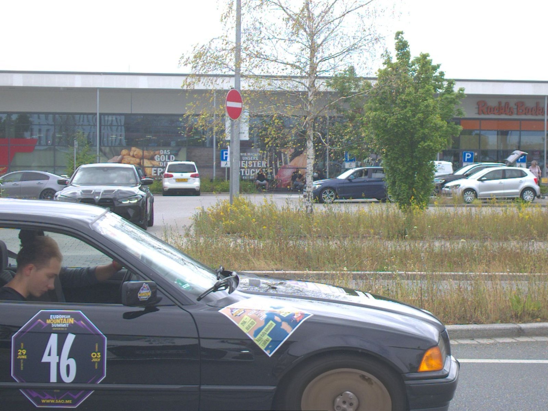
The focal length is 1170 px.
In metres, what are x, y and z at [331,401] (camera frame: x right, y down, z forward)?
(0.29, 0.96, 5.80)

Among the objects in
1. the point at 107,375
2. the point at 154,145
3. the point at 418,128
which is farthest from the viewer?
the point at 154,145

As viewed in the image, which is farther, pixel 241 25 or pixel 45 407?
pixel 241 25

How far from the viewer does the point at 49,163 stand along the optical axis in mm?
68345

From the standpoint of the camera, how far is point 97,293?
18.9ft

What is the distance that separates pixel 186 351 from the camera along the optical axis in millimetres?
5667

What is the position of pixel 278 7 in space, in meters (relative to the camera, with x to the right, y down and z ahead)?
(0.10, -4.11, 24.44)

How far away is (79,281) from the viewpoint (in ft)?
19.0

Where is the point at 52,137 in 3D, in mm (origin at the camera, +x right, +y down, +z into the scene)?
(-12876, -3948, 68310)

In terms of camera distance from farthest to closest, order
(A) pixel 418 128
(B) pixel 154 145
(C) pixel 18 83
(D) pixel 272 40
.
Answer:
(B) pixel 154 145
(C) pixel 18 83
(A) pixel 418 128
(D) pixel 272 40

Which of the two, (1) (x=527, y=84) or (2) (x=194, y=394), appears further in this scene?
(1) (x=527, y=84)

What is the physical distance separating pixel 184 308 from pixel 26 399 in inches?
34.7

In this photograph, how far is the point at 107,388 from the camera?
565 centimetres

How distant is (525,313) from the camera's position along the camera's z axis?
407 inches

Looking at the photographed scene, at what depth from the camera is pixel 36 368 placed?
5.72 m

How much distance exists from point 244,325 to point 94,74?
59395 mm

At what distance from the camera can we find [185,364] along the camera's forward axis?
567cm

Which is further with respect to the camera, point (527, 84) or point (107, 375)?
point (527, 84)

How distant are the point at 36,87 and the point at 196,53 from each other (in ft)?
140

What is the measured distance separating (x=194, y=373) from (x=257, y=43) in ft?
62.2

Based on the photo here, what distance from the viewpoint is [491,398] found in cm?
786

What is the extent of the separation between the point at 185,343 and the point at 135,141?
63738 millimetres

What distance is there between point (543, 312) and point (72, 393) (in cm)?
580
